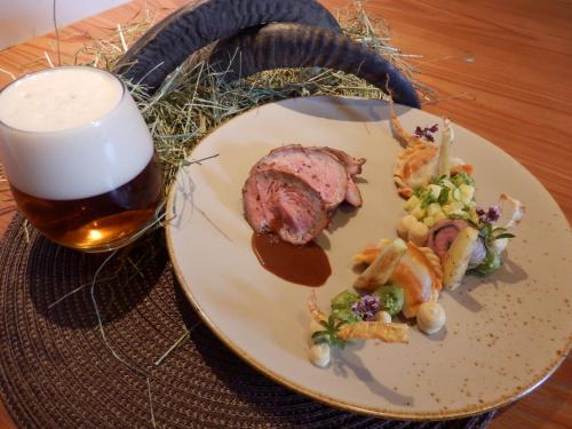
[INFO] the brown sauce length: 55 mm.
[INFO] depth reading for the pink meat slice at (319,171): 531 mm.
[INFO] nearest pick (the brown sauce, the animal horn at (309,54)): The brown sauce.
